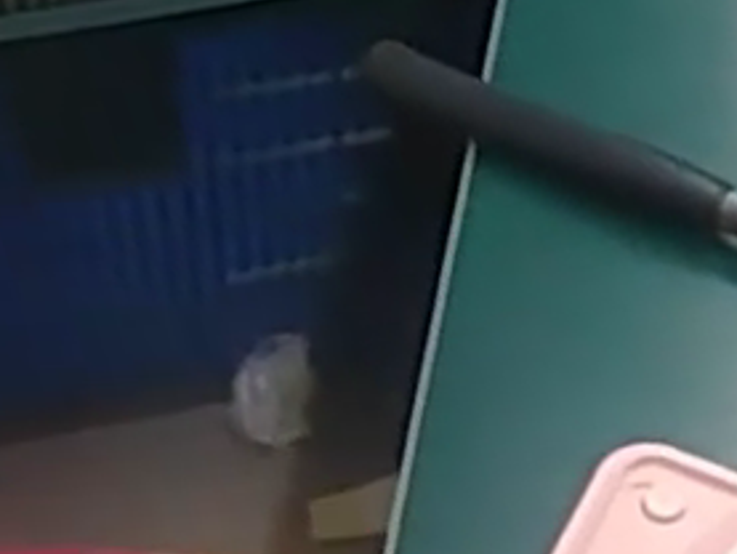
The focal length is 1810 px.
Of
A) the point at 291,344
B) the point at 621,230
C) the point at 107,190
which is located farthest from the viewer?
the point at 291,344

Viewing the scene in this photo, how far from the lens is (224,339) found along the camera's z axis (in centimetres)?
141.2

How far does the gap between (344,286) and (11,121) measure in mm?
292

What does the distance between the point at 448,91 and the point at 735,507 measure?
211mm

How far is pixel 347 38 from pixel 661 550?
2.711 feet

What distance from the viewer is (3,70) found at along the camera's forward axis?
1186 mm

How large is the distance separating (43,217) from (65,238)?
1.17 inches

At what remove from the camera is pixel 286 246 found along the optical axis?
4.475ft

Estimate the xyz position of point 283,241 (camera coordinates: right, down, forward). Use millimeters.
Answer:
(-63, -27, 1360)

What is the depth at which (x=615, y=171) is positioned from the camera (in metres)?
0.565

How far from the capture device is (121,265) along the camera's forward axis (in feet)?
4.471

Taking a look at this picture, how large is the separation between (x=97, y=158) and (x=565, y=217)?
71.7 centimetres

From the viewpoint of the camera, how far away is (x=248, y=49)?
1.240m

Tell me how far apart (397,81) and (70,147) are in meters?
0.661

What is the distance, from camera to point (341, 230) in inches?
53.30

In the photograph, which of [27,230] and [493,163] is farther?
[27,230]

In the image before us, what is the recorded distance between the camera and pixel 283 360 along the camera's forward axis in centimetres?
142.1

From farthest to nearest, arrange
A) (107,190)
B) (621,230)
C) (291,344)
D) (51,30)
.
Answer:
(291,344) → (107,190) → (51,30) → (621,230)

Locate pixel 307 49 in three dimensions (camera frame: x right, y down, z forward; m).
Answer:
(-0.041, -0.154, 1.235)

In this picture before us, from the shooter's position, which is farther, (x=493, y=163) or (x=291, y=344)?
(x=291, y=344)

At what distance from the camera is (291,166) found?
4.311 feet

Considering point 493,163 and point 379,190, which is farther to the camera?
point 379,190

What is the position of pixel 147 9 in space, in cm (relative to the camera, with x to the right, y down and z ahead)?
(-13.8, -16.7, 114.6)
